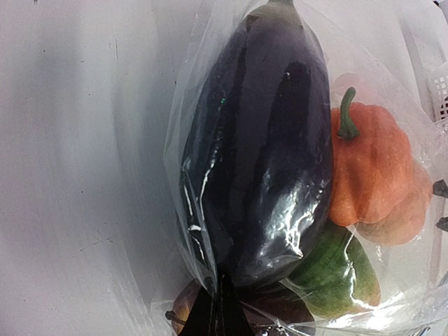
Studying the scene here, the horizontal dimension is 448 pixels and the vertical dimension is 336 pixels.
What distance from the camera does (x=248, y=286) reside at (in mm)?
91

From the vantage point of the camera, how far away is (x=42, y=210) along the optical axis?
12.0 centimetres

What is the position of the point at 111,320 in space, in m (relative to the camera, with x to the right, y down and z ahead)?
(-0.074, 0.110, 0.131)

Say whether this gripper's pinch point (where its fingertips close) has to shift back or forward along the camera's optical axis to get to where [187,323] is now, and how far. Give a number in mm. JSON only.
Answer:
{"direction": "back", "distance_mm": 32}

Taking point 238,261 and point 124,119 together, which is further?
point 124,119

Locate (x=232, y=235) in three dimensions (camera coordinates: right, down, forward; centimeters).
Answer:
(0.6, 2.7, 8.8)

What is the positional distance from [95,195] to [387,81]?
33.0 centimetres

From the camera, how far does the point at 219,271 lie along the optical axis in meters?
0.089

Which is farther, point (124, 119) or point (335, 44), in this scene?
point (335, 44)

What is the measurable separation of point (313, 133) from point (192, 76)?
94mm

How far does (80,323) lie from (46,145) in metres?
0.125

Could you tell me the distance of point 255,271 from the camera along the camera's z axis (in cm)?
8.8

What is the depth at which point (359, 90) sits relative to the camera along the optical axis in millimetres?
219

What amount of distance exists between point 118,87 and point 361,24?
0.279 m

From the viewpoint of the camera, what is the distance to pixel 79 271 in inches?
4.97

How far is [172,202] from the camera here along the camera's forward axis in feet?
0.483

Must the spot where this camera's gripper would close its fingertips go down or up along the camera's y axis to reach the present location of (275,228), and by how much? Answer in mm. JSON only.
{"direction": "up", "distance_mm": 28}

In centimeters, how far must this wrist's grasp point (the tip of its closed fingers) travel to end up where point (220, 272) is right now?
1.0

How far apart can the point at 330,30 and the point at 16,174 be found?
11.70 inches

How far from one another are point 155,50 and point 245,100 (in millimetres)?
90

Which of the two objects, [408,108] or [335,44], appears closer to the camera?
[335,44]

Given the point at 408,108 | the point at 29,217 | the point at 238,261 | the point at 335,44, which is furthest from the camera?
the point at 408,108

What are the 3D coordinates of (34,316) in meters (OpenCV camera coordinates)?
(-0.132, 0.111, 0.112)

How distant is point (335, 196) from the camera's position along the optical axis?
4.67 inches

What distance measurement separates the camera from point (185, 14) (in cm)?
15.0

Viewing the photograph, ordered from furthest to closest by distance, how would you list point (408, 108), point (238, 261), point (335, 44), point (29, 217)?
point (408, 108)
point (335, 44)
point (29, 217)
point (238, 261)

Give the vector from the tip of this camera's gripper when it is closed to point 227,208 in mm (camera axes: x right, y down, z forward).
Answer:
(4, -36, -5)
